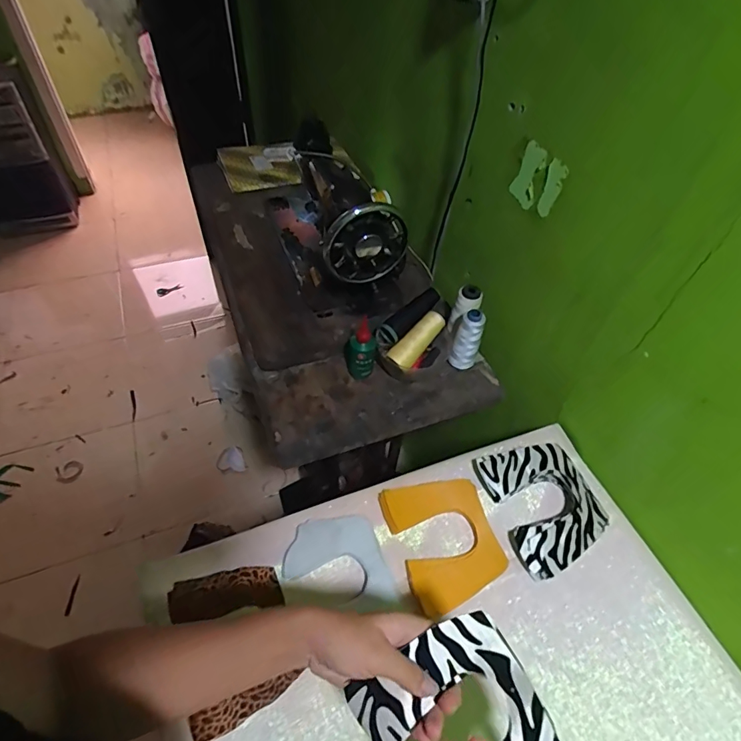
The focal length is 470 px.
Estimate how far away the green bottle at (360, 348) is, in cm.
74.0
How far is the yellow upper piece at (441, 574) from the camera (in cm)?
59.4
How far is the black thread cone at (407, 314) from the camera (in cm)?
76.1
